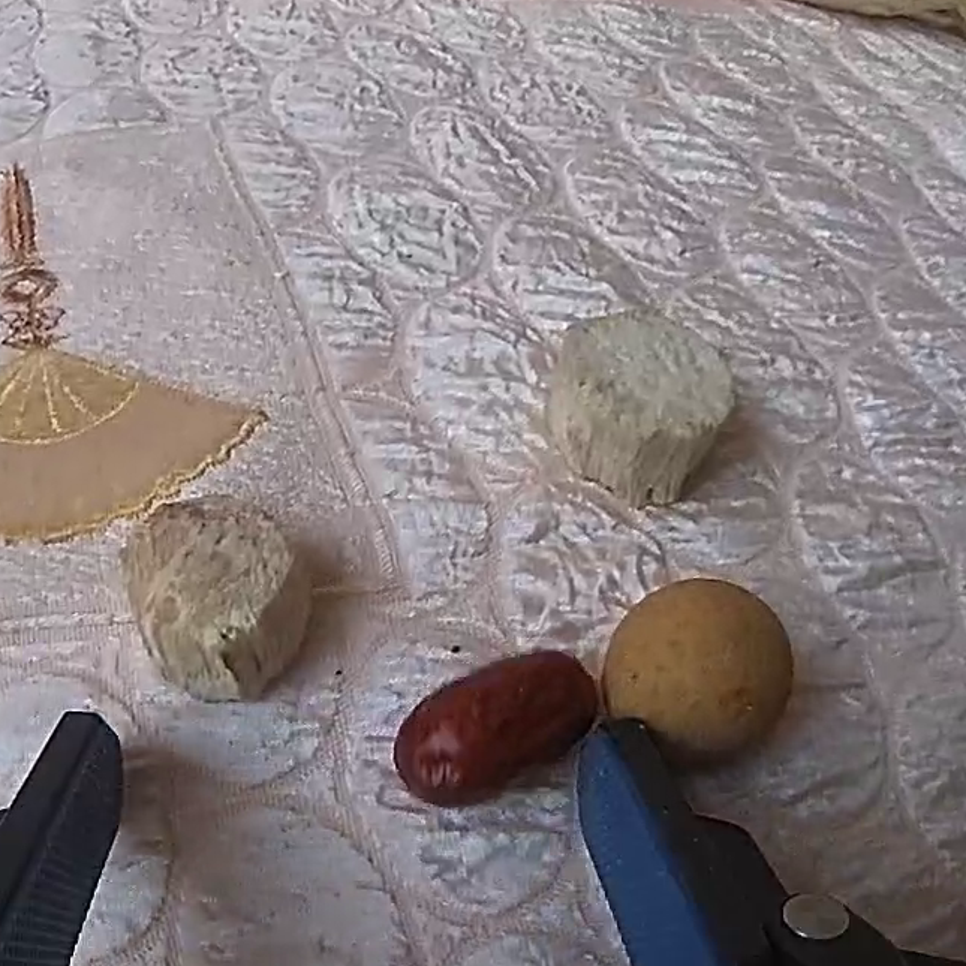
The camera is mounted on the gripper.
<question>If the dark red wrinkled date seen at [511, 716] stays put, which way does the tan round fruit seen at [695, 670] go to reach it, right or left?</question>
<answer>Left.</answer>
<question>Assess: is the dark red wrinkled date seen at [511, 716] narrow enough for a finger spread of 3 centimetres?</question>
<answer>Yes.</answer>
